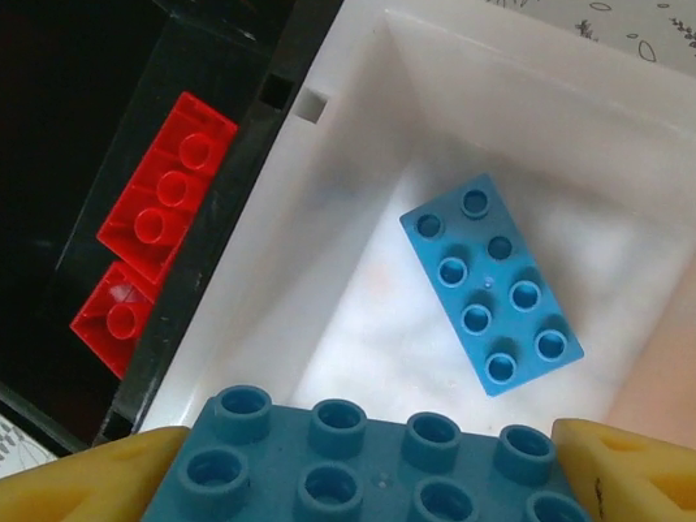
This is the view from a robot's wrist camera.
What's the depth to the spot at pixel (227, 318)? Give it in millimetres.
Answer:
118 millimetres
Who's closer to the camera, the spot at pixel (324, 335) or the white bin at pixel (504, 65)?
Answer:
the white bin at pixel (504, 65)
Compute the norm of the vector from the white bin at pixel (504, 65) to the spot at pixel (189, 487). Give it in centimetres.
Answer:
9.8 centimetres
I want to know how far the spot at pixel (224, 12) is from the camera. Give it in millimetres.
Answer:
174 millimetres
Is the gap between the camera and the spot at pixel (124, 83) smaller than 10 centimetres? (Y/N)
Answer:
N
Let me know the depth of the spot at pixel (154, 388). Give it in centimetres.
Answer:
12.2 centimetres
